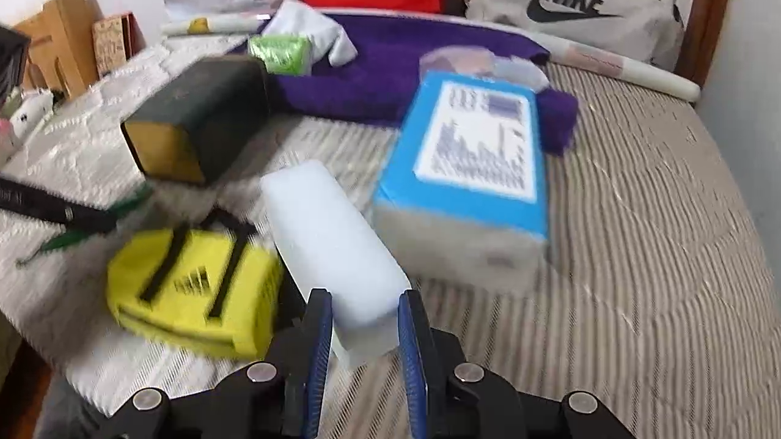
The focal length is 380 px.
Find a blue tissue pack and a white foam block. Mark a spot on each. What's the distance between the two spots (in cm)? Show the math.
Blue tissue pack: at (461, 199), depth ≈ 18.1 cm
White foam block: at (328, 246), depth ≈ 13.7 cm
Difference across the image ≈ 6.3 cm
Depth difference = 18.1 - 13.7 = 4.4 cm
Total distance = √(difference across the image² + depth difference²) = √(6.3² + 4.4²) = 7.7 cm
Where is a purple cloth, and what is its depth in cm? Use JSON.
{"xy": [373, 88], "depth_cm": 31.4}
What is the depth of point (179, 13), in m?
0.56
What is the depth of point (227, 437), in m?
0.06
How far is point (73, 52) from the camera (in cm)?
74.2
